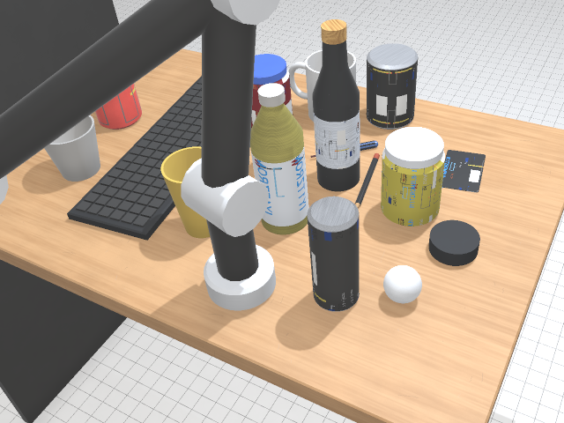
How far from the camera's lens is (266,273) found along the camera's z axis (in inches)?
28.18

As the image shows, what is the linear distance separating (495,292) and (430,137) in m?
0.197

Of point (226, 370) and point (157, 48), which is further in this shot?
point (226, 370)

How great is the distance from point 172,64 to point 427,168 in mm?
621

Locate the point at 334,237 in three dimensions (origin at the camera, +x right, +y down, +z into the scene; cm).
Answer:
(5.3, 2.6, 62.7)

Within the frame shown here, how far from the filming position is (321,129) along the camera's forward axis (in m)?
0.805

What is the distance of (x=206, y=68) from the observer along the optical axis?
564mm

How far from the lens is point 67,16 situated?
45.88 inches

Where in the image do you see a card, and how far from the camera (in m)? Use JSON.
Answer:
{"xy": [463, 170], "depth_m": 0.874}

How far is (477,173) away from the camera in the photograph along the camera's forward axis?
0.868 meters

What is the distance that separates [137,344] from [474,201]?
993 millimetres

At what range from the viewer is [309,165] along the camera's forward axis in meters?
0.914

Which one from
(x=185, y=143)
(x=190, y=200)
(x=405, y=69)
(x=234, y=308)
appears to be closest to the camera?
(x=190, y=200)

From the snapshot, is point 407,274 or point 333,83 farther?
point 333,83

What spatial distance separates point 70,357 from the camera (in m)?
1.446

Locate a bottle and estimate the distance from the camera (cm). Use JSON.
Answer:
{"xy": [336, 113], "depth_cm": 77.9}

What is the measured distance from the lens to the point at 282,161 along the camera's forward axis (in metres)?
0.731

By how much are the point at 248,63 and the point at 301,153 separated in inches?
7.96

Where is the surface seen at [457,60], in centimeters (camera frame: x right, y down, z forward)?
(67.6, -58.1, 240.4)
